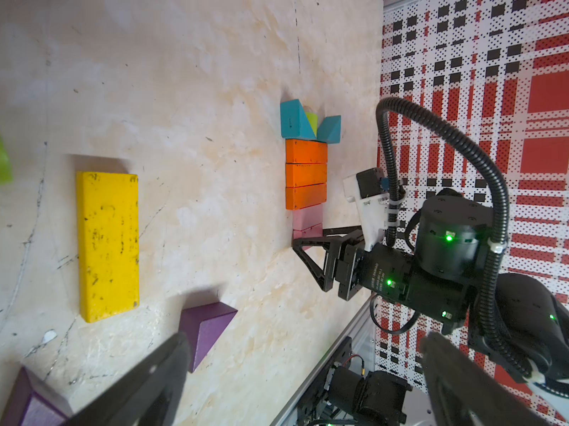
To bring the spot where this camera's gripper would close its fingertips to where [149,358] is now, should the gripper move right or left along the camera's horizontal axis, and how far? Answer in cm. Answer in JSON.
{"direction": "left", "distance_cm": 5.2}

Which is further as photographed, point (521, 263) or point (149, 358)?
point (521, 263)

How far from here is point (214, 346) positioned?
255mm

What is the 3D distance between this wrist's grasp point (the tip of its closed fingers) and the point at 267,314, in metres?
0.23

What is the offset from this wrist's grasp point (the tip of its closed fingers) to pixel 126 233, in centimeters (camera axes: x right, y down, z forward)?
(-11.3, -3.7, 7.5)

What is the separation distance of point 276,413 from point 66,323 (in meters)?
0.31

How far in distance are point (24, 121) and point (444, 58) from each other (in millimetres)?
692

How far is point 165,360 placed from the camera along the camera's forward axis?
0.09m

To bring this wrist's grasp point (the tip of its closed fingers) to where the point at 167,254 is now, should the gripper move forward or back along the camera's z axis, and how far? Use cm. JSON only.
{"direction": "forward", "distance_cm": 11.3}

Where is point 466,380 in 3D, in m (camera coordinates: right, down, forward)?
(0.052, 0.045, 0.065)

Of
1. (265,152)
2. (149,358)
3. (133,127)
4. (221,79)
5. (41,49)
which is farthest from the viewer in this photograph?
(265,152)

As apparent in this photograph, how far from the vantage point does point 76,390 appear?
0.560 ft

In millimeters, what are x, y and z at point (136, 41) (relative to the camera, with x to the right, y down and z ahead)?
(-103, -113, 176)

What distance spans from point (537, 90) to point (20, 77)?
2.355ft

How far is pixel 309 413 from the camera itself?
0.41 metres

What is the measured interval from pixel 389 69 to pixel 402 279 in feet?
1.80

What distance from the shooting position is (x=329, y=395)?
0.43 m

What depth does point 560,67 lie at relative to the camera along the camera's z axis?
0.41 meters

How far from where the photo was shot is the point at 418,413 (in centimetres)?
35.4

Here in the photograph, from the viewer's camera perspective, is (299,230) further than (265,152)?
Yes

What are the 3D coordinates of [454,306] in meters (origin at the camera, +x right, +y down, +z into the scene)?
(0.167, 0.086, 0.222)

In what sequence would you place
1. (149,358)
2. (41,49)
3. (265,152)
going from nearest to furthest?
(149,358) → (41,49) → (265,152)

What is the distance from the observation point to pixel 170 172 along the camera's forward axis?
20.3 centimetres

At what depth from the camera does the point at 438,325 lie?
60.0cm

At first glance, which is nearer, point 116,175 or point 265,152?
point 116,175

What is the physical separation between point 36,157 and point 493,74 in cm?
70.6

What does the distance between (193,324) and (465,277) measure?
245 mm
